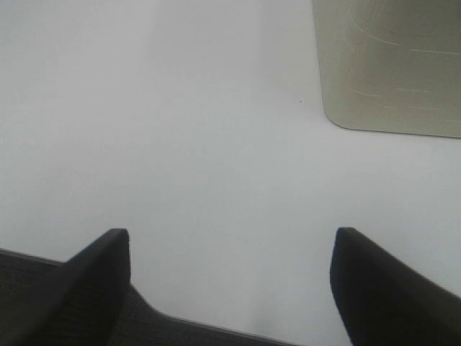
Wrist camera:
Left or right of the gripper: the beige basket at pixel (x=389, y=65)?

Right.

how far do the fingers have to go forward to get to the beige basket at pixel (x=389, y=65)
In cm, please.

23.2 centimetres.

